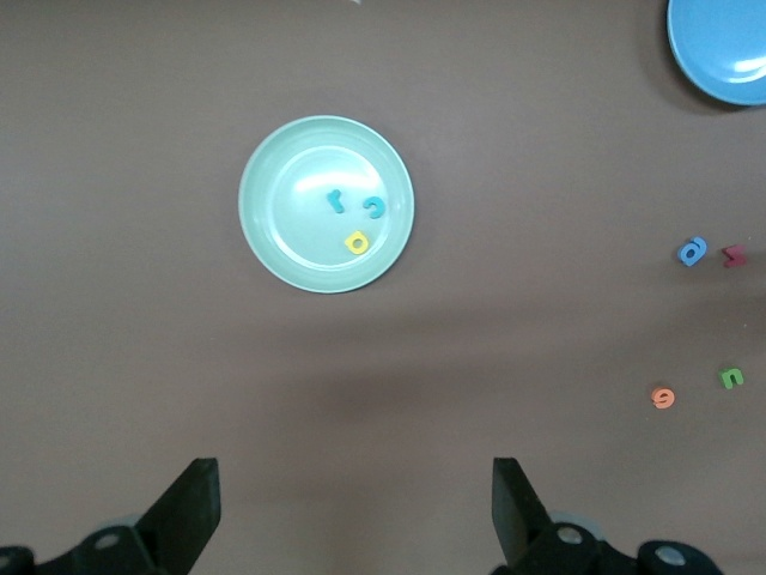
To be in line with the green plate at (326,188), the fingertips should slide 6.1 centimeters to the left.
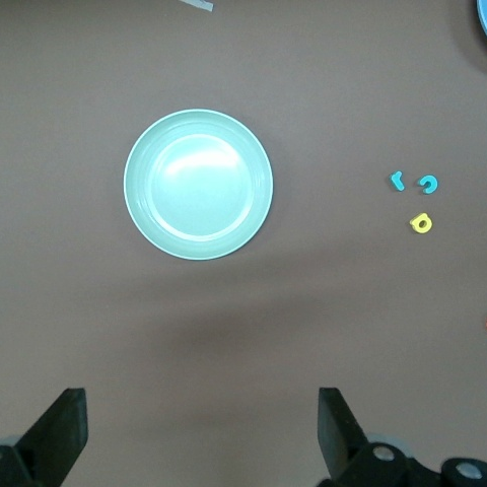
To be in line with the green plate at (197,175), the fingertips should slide 3.3 centimeters to the left.
